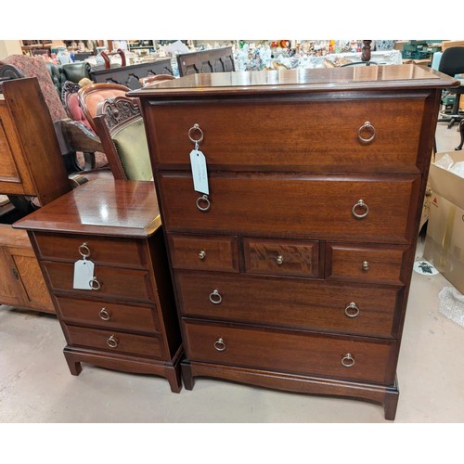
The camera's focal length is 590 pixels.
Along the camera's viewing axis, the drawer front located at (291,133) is 1.60 metres out.
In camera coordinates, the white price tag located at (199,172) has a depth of 1.68 metres.
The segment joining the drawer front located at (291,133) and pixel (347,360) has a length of 0.78 metres.
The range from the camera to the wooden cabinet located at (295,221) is 1.71 metres.
